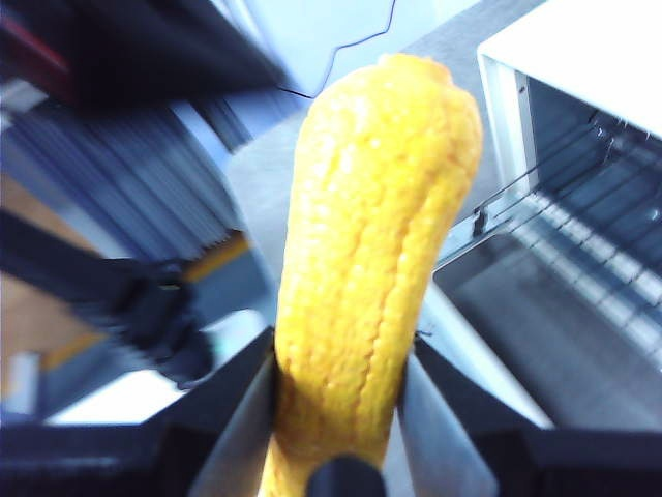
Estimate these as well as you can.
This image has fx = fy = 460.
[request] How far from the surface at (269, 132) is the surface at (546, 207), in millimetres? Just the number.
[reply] 539
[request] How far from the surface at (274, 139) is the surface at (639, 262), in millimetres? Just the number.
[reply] 602
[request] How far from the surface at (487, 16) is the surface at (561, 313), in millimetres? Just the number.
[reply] 579
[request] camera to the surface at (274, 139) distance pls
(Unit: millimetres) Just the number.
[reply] 819
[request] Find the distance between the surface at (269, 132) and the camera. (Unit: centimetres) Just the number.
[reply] 84.2
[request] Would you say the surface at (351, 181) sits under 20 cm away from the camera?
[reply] Yes.
